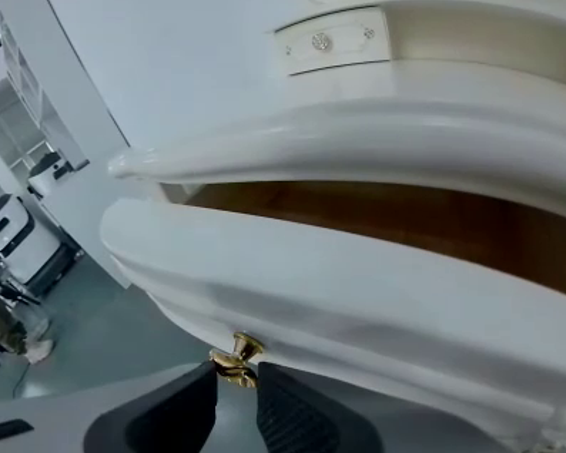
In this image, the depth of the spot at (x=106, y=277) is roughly 127.9 cm.
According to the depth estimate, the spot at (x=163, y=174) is 14.2 cm from the camera.
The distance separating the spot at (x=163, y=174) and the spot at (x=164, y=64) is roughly 74.3 cm.
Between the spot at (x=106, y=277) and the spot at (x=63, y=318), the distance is 50.3 cm.
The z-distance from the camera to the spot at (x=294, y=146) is 8.8 cm.
